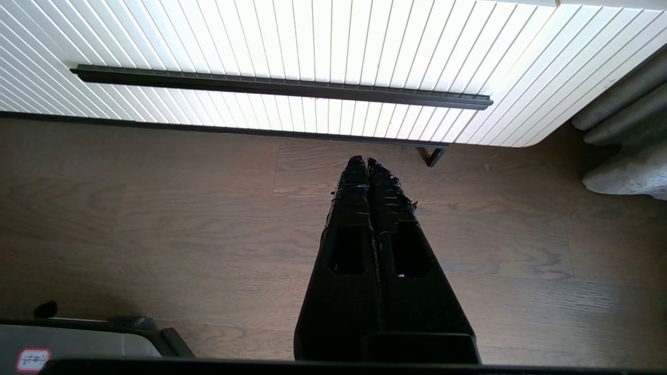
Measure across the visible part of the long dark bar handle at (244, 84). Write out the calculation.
True span ~ 57.9 cm
Edge pixels: (72, 72), (492, 103)
Apparent span = sqrt((492 - 72)**2 + (103 - 72)**2) = 421 px
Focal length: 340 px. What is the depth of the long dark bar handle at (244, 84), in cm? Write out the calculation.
Depth = focal length * true span / apparent span = 340 * 57.9 / 421 = 46.8 cm
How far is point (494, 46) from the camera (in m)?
0.38
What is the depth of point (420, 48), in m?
0.39
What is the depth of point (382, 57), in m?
0.41
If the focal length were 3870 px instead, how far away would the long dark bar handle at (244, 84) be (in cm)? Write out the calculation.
Depth = focal length * true span / apparent span = 3870 * 57.9 / 421 = 532.2 cm
